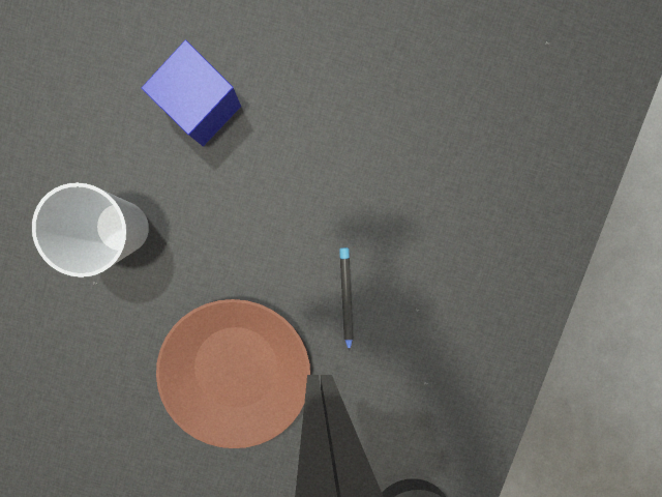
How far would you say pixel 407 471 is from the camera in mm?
430

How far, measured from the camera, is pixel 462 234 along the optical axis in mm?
413

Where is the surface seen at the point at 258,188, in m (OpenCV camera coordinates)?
(-0.079, -0.063, 0.382)

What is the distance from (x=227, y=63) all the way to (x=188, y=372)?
1.069 ft

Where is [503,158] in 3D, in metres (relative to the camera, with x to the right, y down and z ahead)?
(0.177, -0.094, 0.410)

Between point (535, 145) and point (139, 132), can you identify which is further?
point (535, 145)

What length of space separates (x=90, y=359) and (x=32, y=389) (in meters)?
0.074

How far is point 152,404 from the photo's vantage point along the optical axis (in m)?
0.388

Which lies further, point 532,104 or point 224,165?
point 532,104

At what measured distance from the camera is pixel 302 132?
0.383 metres

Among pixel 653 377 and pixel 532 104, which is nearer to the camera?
pixel 532 104

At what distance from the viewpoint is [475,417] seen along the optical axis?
1.422 feet

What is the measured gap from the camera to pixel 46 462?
1.246ft

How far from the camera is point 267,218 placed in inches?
15.20

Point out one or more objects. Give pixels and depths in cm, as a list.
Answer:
- plate (233, 374): 39.2 cm
- pen (347, 295): 39.4 cm
- cup (86, 229): 34.4 cm
- cube (192, 93): 31.2 cm

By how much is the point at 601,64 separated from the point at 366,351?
383mm

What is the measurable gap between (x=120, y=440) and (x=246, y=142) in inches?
14.02

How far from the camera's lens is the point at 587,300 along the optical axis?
77.2cm
